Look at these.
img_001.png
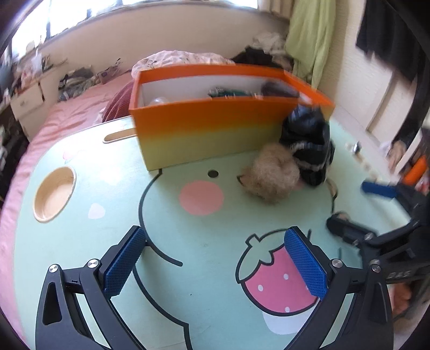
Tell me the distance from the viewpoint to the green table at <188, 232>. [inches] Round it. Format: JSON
{"answer_in": 5}
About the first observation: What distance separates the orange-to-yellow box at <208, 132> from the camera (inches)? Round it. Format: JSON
{"answer_in": 5}
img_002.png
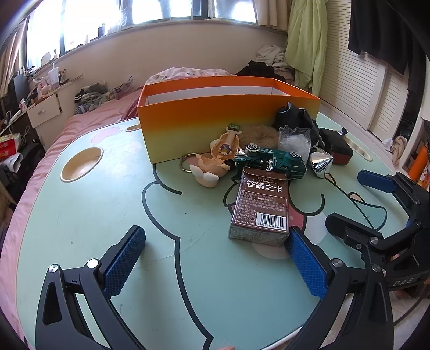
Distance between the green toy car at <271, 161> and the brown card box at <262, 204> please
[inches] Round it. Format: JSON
{"answer_in": 2}
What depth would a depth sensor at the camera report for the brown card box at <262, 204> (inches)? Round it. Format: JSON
{"answer_in": 4}
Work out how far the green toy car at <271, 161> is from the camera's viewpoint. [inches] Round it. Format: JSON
{"answer_in": 6}
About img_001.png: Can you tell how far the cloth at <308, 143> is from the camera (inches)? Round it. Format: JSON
{"answer_in": 5}
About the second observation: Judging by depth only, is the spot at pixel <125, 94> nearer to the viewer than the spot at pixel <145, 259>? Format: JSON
{"answer": false}
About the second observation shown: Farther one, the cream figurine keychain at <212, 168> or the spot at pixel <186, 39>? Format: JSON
{"answer": "spot at pixel <186, 39>"}
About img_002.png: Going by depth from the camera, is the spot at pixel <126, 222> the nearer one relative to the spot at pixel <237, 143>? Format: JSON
{"answer": true}
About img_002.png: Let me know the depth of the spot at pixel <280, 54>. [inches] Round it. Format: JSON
{"answer_in": 40}
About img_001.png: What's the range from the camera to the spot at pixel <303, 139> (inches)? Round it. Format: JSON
{"answer_in": 5}
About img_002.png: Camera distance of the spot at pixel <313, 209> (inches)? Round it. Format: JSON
{"answer_in": 5}
